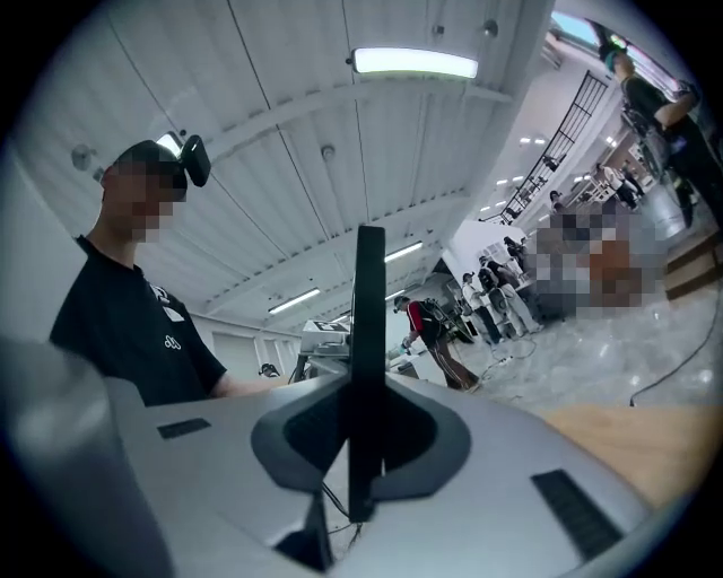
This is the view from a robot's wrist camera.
<question>Roughly how far is the surface at (343, 269) from the surface at (411, 161) in the actual scene?
Options: 87 cm | 145 cm | 402 cm | 242 cm</question>
<answer>242 cm</answer>
<question>Based on this photo, what's the distance between the surface at (216, 274) and the surface at (336, 311)?
Options: 363 cm | 567 cm</question>
<answer>363 cm</answer>
<question>Tell me whether the surface at (495, 256) is closer to the camera than the surface at (343, 269).
Options: Yes | No</question>
<answer>No</answer>
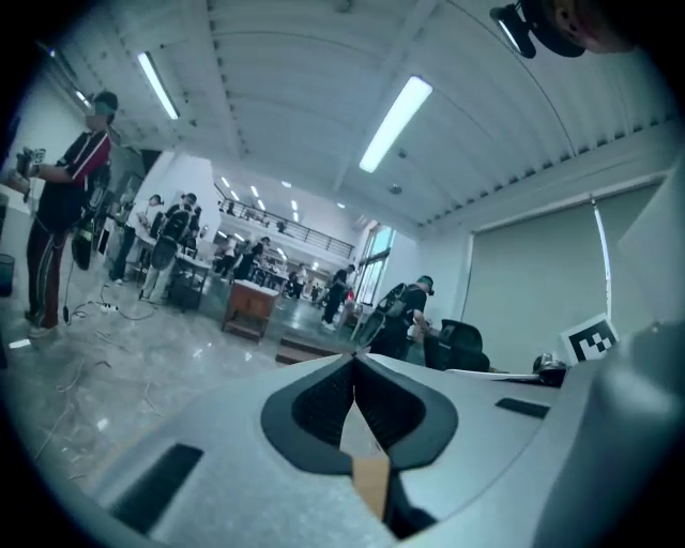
<question>Roughly how far is the surface at (283, 172) from the surface at (265, 215) in the actual scene?
Options: 108 cm | 433 cm | 272 cm | 171 cm</question>
<answer>272 cm</answer>
<question>Based on this photo, what's the distance between the surface at (334, 130) and the surface at (236, 359)?
Options: 293 cm | 446 cm</question>
<answer>293 cm</answer>
<question>Tell me whether the surface at (236, 359) is closer to the camera than the surface at (269, 223).
Options: No | Yes</question>
<answer>Yes</answer>
